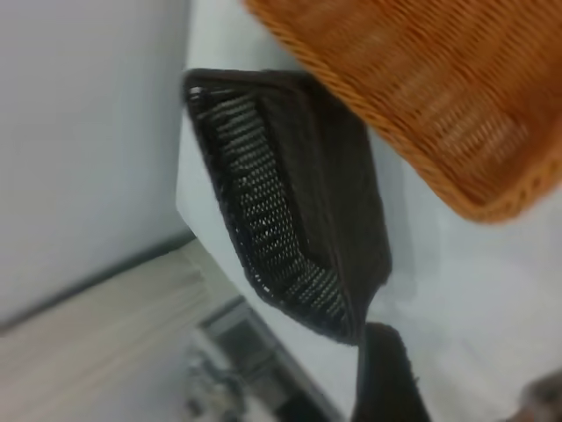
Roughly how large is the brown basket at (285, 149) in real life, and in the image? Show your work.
Real size ≈ 26.8 cm
Edge pixels: (260, 72), (350, 342)
Size in pixels = √((350 - 260)² + (342 - 72)²) = 285 px
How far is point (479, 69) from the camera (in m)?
0.38
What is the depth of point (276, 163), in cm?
64.3
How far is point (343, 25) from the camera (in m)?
0.41
